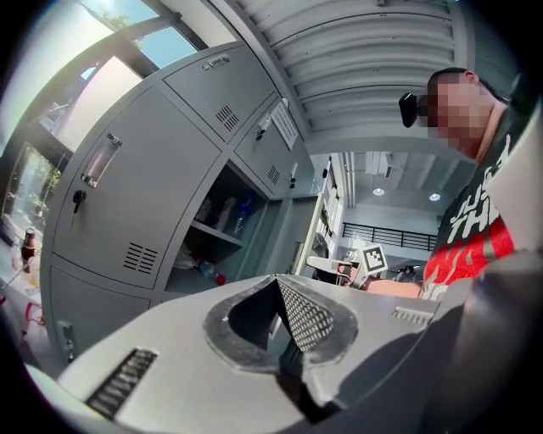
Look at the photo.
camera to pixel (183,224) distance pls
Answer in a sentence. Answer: The range from the camera to pixel (183,224) is 28.6 centimetres.
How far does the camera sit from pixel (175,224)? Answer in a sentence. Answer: Relative to the camera, pixel (175,224) sits at a depth of 26.8 centimetres.
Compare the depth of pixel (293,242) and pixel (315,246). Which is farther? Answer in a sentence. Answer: Comparing pixel (293,242) with pixel (315,246), the object at greater depth is pixel (315,246).
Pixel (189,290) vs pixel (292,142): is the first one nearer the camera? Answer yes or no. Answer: Yes.
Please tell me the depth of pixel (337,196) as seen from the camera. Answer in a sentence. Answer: In camera coordinates, pixel (337,196) has a depth of 591.7 centimetres.
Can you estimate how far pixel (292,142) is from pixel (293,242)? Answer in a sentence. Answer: A straight line from pixel (293,242) to pixel (292,142) would be 53.8 centimetres long.
